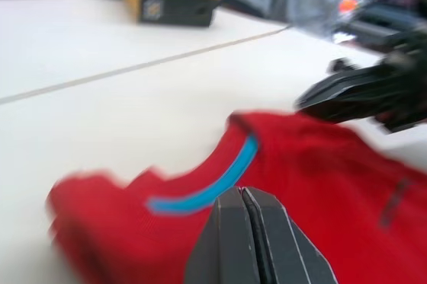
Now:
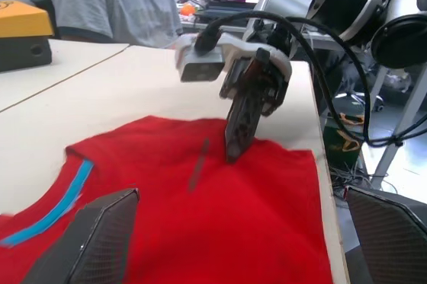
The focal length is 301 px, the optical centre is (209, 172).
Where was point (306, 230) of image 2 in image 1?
out of view
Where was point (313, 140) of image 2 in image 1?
out of view
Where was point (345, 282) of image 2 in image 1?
out of view
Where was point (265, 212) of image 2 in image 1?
out of view
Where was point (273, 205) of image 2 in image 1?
out of view
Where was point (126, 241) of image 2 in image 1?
on the gripper
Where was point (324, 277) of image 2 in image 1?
out of view
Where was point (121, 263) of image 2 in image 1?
on the gripper
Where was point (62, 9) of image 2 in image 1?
out of view
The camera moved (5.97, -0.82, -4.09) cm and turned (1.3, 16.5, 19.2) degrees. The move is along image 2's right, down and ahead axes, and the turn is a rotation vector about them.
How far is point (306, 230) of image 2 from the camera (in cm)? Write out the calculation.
Match in image 1: out of view, so can't triangulate
Estimated depth ≈ 21.5 cm
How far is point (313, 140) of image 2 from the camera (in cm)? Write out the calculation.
Match in image 1: out of view, so can't triangulate
Estimated depth ≈ 33.6 cm
